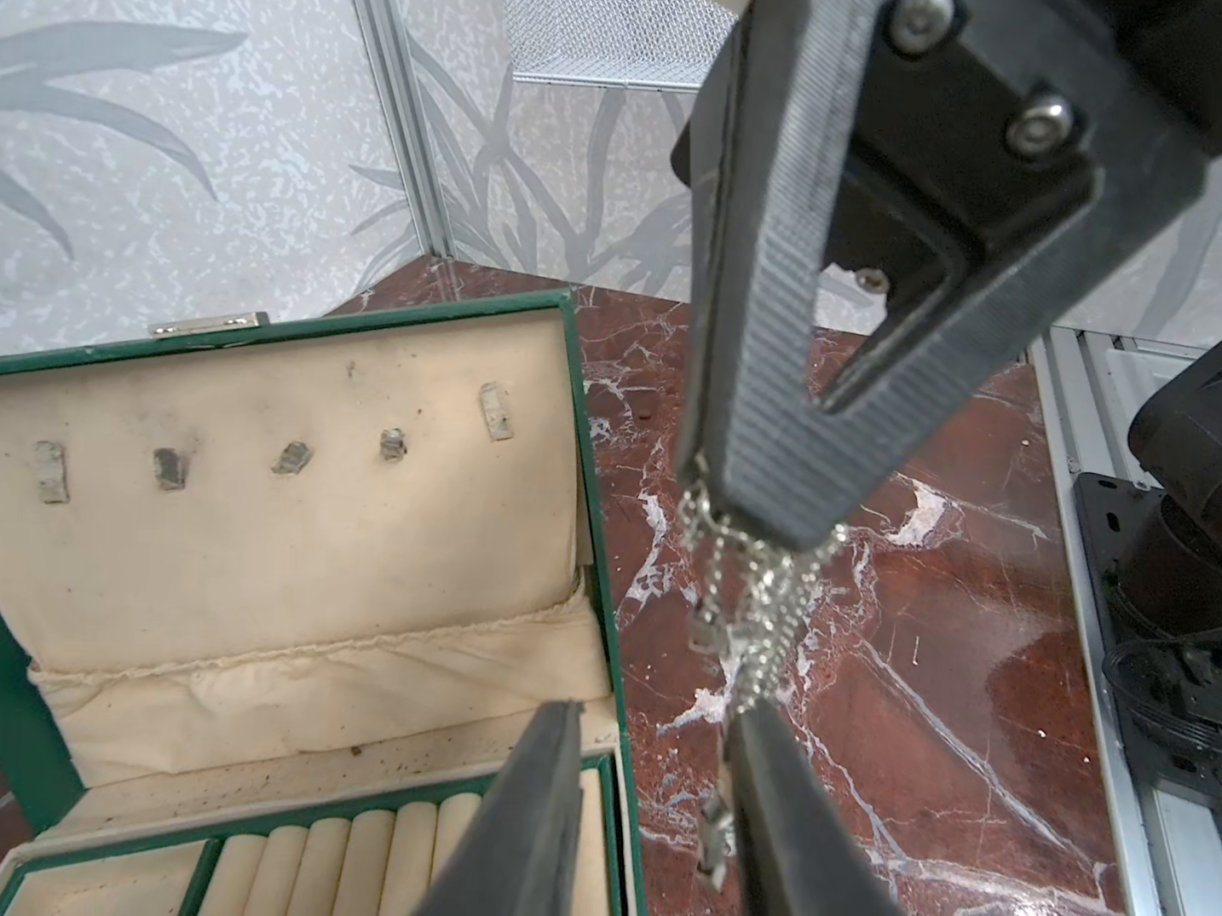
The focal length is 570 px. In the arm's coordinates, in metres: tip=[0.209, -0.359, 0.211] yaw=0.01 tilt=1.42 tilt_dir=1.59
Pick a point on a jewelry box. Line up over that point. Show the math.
Jewelry box: pixel (7, 693)
Spot straight below the gripper: below the image
Error right in the image ≈ -0.242 m
Error up in the image ≈ 0.066 m
Image right, in the arm's axes = (cos(yaw), sin(yaw)) = (cos(0.01), sin(0.01)) = (1.000, 0.010)
Image up, in the arm's axes = (-sin(yaw), cos(yaw)) = (-0.010, 1.000)
Move = error right × image right + error up × image up = -0.242 × (1.000, 0.010) + 0.066 × (-0.010, 1.000) = (-0.243, 0.064) m
Goal = tip + move = (0.209, -0.359) + (-0.243, 0.064) = (-0.034, -0.295) m
Distance to move = √((-0.243)² + 0.064²) = 0.251 m
Already lined up (within 0.02 m)? 0.251 ≥ 0.02, so no
